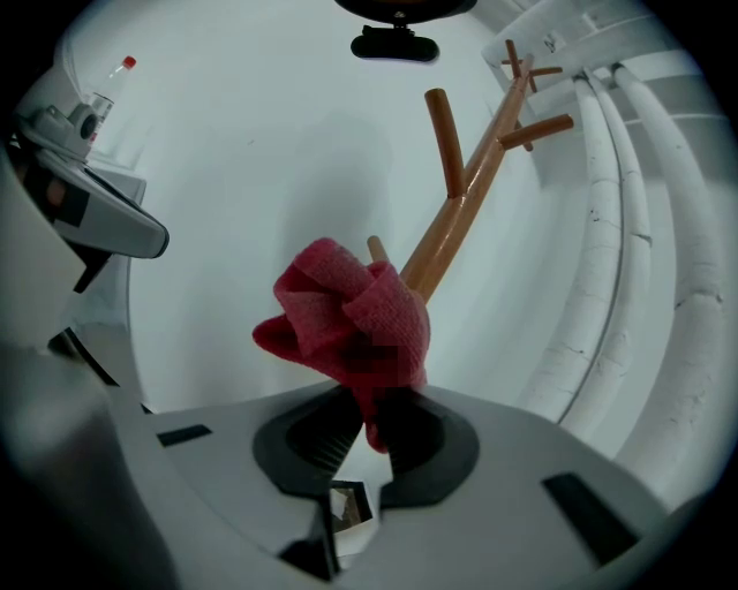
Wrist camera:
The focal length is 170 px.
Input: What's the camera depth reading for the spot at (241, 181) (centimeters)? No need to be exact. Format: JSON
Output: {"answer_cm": 24}
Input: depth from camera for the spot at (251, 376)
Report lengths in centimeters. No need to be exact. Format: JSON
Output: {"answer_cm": 30}
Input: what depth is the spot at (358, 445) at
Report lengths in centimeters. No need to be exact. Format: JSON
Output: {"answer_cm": 38}
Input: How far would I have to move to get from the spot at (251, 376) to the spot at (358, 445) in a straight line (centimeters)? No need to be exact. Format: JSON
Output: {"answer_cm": 33}
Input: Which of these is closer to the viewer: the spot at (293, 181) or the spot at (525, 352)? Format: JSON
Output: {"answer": "spot at (293, 181)"}
